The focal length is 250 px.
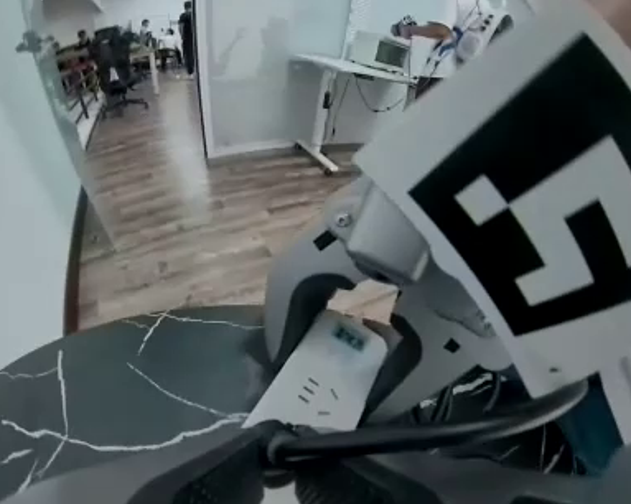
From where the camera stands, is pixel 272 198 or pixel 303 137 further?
pixel 303 137

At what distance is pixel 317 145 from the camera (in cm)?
221.0

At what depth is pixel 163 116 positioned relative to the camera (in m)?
2.461

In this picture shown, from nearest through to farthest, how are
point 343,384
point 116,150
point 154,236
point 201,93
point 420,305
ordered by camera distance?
point 420,305 → point 343,384 → point 154,236 → point 201,93 → point 116,150

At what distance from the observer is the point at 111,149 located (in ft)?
6.029

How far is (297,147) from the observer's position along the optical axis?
2.218 metres

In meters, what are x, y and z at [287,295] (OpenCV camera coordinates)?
(-0.015, 0.023, 0.130)

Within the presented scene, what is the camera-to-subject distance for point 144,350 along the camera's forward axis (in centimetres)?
14.9

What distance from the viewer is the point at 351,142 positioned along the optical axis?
7.750ft

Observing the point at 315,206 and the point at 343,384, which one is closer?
the point at 343,384

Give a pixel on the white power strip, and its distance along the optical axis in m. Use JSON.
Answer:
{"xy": [325, 381], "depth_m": 0.139}

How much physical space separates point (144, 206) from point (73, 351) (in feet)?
5.087

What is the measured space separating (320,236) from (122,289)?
1235 millimetres

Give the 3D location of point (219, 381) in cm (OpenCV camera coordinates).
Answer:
(-6.6, 8.9, 14.8)

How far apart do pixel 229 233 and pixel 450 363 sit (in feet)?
4.431

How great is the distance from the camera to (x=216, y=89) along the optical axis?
1566 millimetres

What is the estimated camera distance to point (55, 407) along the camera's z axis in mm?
94

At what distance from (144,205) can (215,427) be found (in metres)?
1.654
